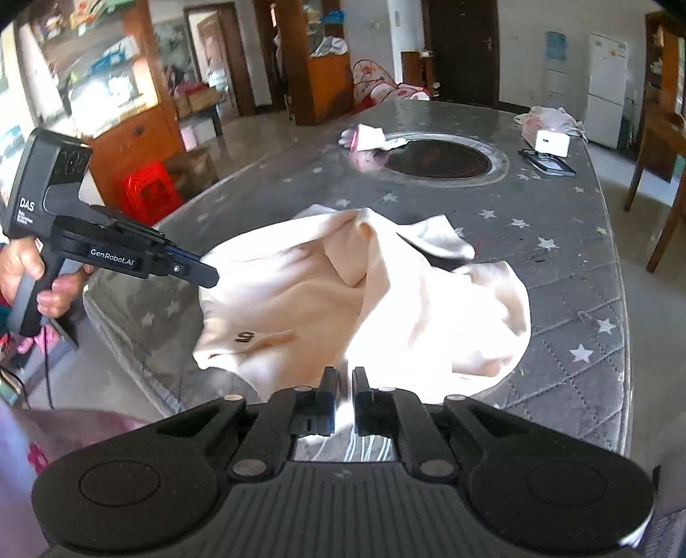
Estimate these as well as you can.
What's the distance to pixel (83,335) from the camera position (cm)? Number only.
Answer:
151.3
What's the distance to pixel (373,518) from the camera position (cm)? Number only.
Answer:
4.3
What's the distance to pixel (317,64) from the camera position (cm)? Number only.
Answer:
284.5
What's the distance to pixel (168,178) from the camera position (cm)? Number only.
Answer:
168.2
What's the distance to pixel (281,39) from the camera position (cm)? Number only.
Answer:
260.0
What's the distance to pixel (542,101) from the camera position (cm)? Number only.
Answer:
294.4
